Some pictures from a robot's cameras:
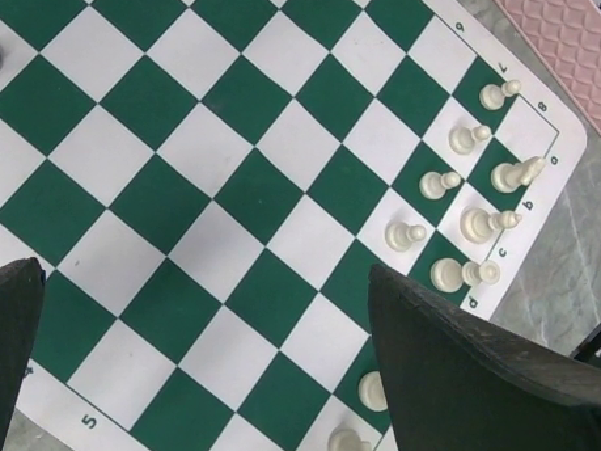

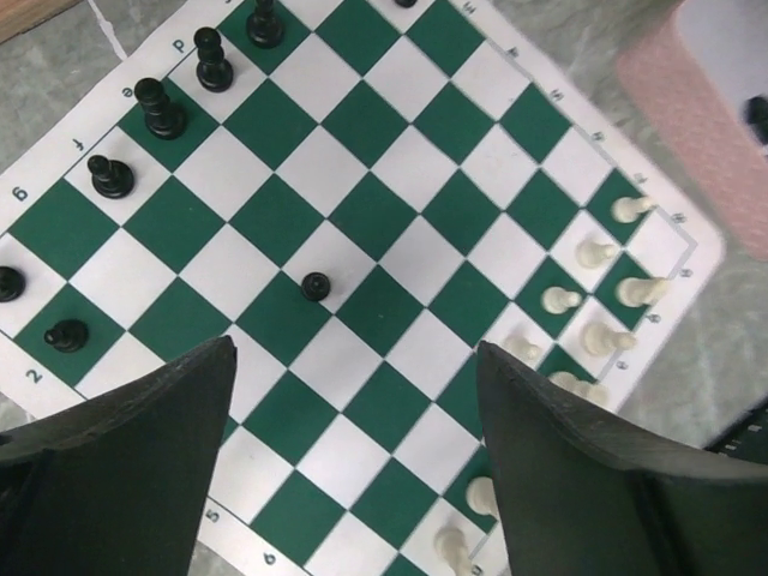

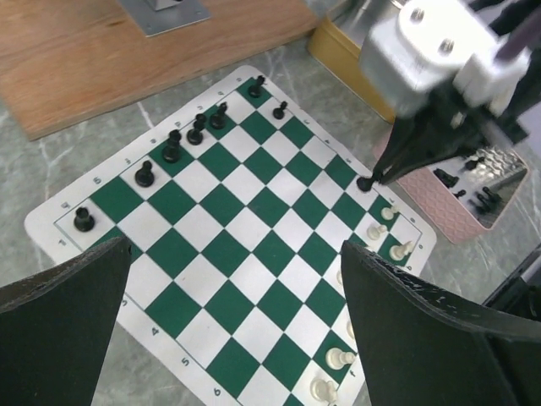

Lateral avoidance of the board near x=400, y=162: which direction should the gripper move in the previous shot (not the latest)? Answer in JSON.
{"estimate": "left"}
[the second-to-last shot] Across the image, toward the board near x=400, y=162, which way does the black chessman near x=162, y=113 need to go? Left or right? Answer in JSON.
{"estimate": "right"}
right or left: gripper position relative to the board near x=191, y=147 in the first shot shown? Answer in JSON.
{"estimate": "right"}
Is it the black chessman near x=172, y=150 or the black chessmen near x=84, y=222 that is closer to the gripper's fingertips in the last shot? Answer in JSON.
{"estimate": "black chessmen"}
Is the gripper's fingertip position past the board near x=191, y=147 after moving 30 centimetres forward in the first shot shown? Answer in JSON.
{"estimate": true}
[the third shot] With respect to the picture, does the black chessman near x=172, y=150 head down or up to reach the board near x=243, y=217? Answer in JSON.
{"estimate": "down"}
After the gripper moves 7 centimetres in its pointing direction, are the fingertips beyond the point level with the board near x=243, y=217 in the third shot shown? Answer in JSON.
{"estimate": false}
